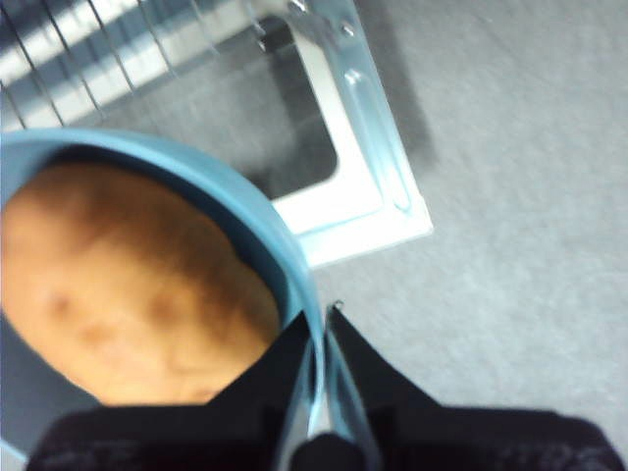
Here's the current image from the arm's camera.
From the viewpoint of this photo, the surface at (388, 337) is 31.1 cm away.
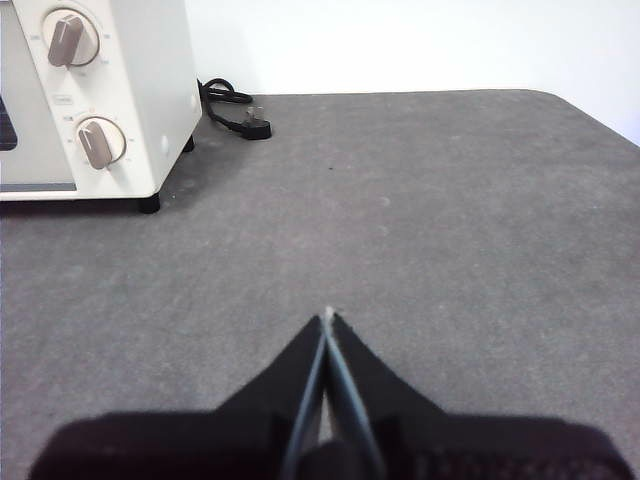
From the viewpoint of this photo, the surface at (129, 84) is 33.2 cm away.
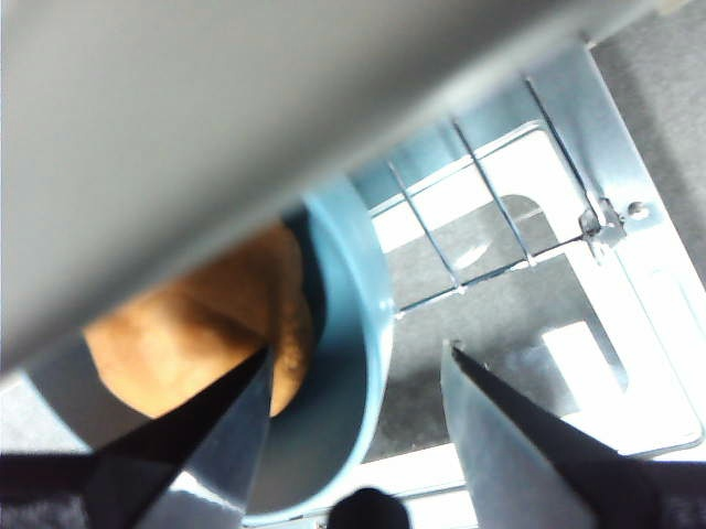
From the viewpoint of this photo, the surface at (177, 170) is 13.2 cm away.
